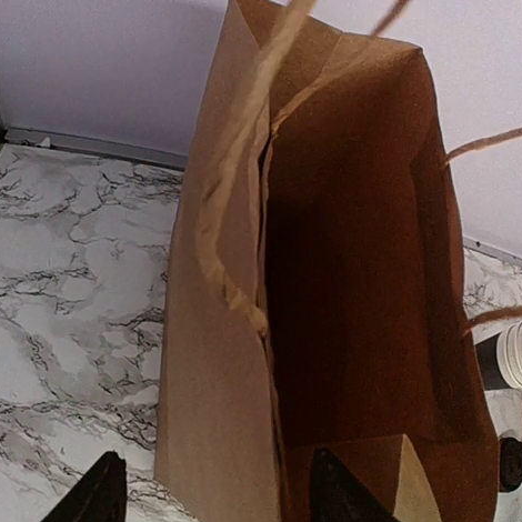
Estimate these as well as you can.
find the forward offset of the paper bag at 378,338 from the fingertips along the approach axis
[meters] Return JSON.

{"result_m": 0.095}

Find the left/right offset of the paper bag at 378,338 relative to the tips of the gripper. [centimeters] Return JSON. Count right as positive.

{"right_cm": 8.9}

